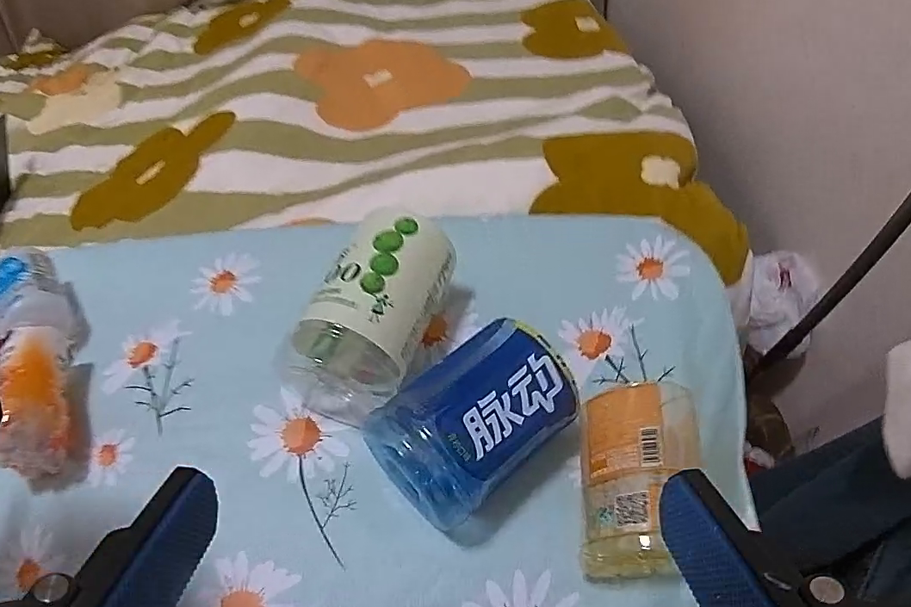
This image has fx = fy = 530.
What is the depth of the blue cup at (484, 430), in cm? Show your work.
True span ≈ 6.1 cm
Edges: (429, 366), (517, 468)
Span in pixels = √((517 - 429)² + (468 - 366)²) = 135 px
Depth = focal length · true span / span in pixels = 530 · 6.1 / 135 = 23.9 cm
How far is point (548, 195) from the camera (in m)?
0.51
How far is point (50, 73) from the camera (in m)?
1.04
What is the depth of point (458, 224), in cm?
37.0
